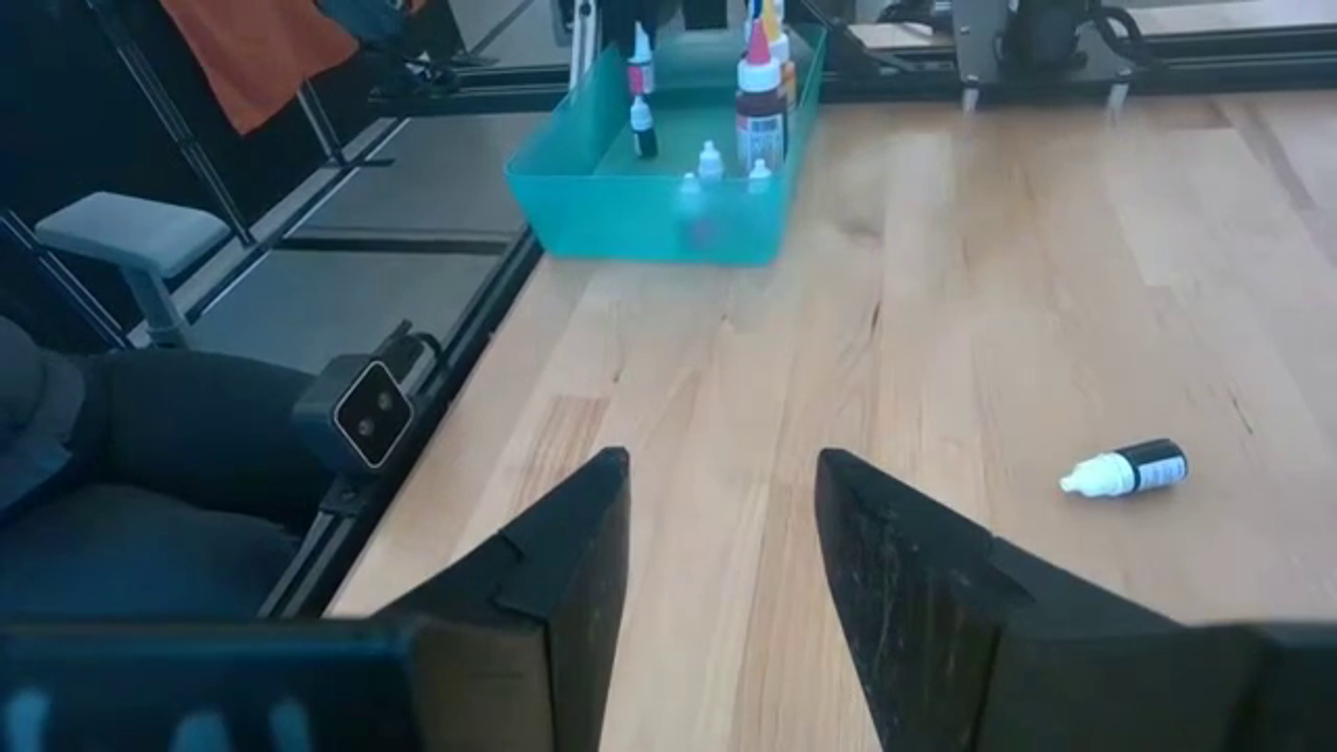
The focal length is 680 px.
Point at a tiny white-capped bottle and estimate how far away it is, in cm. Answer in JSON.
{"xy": [1143, 466], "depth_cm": 27.9}
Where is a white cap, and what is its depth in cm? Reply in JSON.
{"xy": [713, 153], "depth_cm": 46.4}
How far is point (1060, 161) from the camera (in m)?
0.48
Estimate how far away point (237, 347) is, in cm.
184.2
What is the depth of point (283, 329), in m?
1.88
